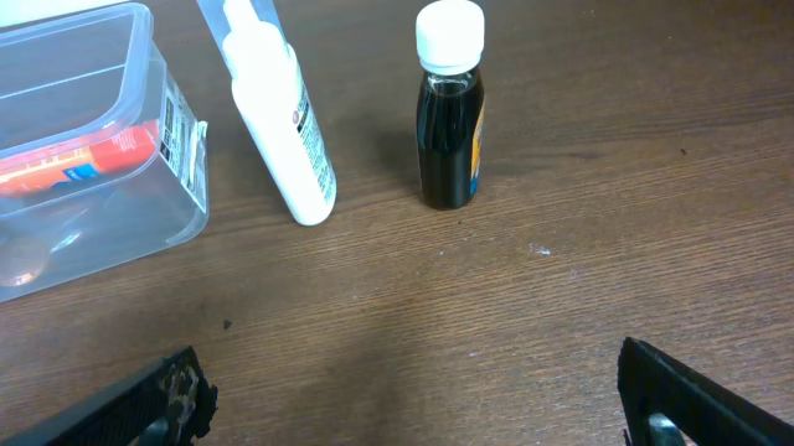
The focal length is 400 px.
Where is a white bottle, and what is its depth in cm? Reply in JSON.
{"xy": [268, 88], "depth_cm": 18.3}
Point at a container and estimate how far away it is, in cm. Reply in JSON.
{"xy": [103, 160], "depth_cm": 19.2}
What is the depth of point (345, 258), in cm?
23.9
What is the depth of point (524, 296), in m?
0.212
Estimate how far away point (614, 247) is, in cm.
22.3
